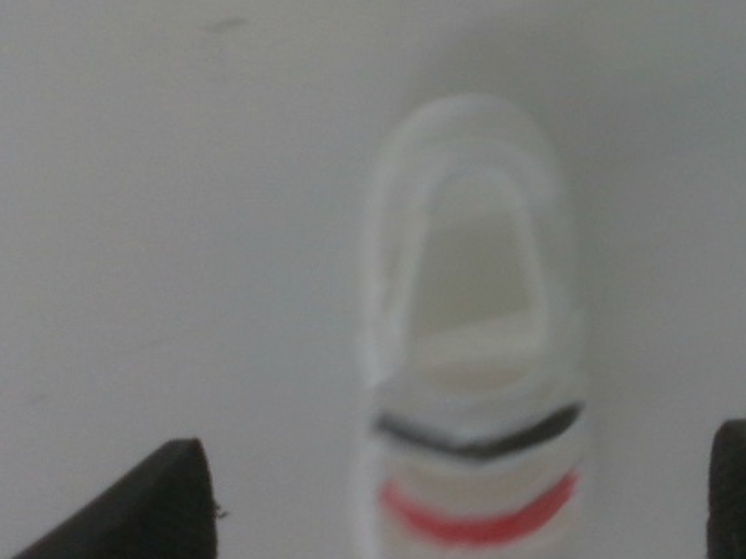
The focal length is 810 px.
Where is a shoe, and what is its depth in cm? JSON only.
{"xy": [471, 329], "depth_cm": 19.7}
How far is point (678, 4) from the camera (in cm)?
19.1
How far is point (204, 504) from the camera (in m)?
0.11
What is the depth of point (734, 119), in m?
0.19
